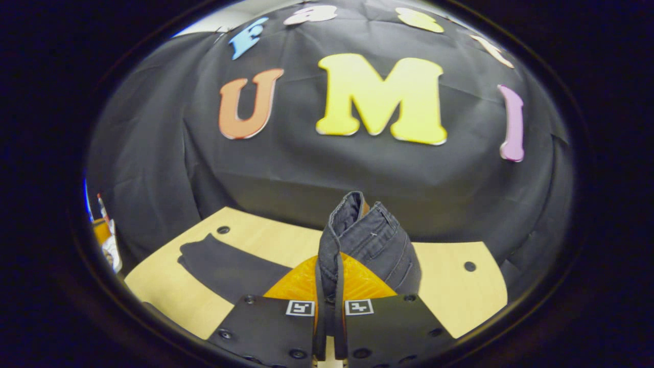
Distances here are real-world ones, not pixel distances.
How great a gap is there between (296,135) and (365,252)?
0.429 meters

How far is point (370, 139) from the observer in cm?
42.8

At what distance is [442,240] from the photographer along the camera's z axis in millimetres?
493

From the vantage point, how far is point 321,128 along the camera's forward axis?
1.487ft

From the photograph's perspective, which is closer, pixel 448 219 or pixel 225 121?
pixel 448 219

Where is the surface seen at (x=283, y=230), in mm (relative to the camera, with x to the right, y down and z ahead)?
(-160, 171, 559)

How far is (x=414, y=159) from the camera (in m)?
0.408

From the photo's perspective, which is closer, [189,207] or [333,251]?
[333,251]

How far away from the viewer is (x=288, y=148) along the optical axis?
49.0 centimetres

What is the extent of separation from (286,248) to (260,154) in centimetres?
36.1

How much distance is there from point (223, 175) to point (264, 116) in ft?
1.087

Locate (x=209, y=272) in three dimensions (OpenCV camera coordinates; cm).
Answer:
(-32.8, 26.4, 30.1)

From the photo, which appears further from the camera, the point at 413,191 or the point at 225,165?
the point at 225,165

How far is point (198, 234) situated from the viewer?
1.490 ft

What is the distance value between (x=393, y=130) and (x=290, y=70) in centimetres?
40.0

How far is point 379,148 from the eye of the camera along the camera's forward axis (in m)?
0.428

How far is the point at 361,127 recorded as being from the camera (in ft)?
1.390

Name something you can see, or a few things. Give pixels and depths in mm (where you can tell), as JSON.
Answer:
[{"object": "legs", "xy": [225, 266], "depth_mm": 343}, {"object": "table", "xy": [449, 291]}]
